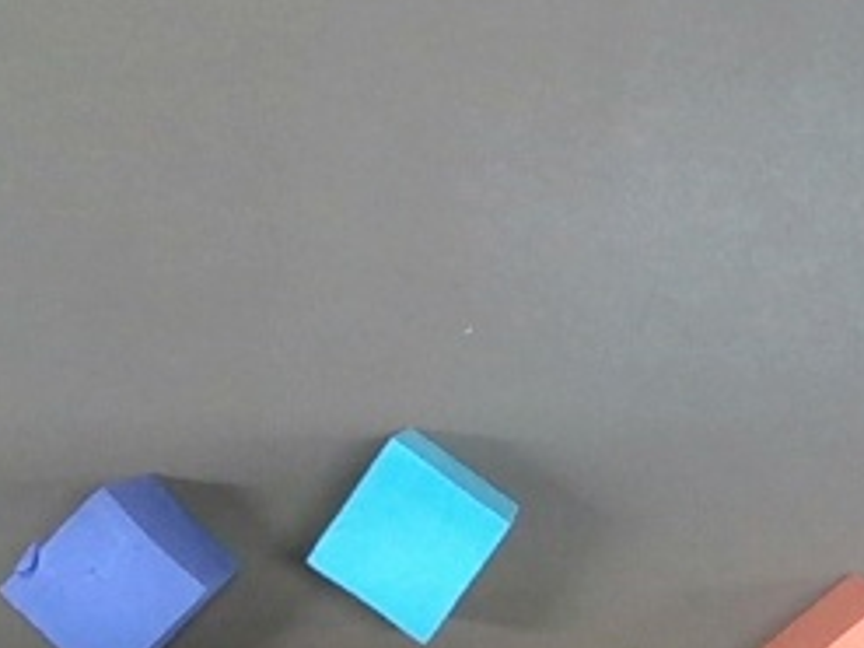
Does the purple block at (120, 579) lie within pixel columns 0 to width / 2? Format: JSON
=> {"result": "yes"}
Quick one: tapping the purple block at (120, 579) to move it farther from the light blue block at (414, 530). left or right side, as seen in the image? Format: JSON
=> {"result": "right"}
